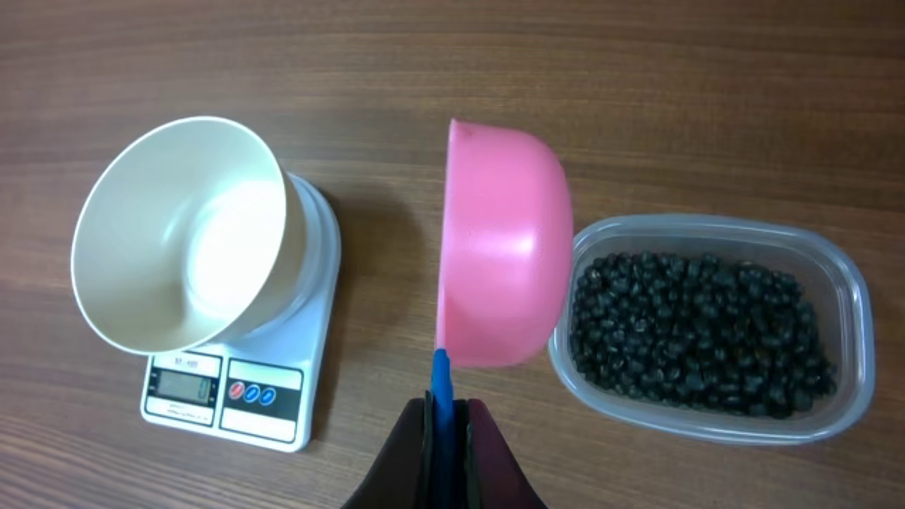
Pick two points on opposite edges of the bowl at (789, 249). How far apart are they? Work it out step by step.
Real size ≈ 12.3 cm
Opposite edges: (700, 439), (733, 218)
Size in the image = √((733 - 700)² + (439 - 218)²) = 223 px
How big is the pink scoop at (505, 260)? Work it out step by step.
Real size ≈ 5.9 cm
Opposite edges: (498, 365), (514, 130)
Size in the image = √((514 - 498)² + (365 - 130)²) = 236 px
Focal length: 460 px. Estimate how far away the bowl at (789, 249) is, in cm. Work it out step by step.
Depth = focal length · real size / size in the image = 460 · 12.3 / 223 = 25.4 cm
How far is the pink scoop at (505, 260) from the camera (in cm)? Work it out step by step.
Depth = focal length · real size / size in the image = 460 · 5.9 / 236 = 11.5 cm
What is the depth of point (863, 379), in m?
0.23
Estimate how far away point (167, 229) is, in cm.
37.1
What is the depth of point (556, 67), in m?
0.39
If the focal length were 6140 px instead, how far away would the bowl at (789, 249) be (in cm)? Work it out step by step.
Depth = focal length · real size / size in the image = 6140 · 12.3 / 223 = 338.7 cm
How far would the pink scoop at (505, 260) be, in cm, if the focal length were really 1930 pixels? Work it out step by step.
Depth = focal length · real size / size in the image = 1930 · 5.9 / 236 = 48.2 cm
